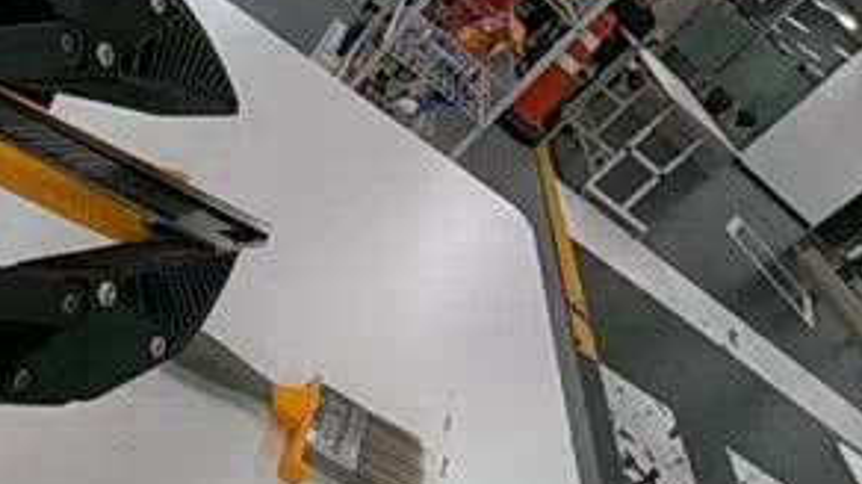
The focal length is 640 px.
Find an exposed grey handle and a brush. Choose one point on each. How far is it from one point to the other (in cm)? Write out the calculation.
Exposed grey handle: pixel (208, 358), depth ~ 35.5 cm
Brush: pixel (346, 444), depth ~ 37.3 cm
Offset across the image ~ 9.3 cm
Depth offset = 37.3 - 35.5 = 1.8 cm
Distance = sqrt(offset across the image**2 + depth offset**2) = sqrt(9.3**2 + 1.8**2) = 9.5 cm
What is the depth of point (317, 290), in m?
0.475
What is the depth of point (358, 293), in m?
0.502
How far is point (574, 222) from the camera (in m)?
3.243
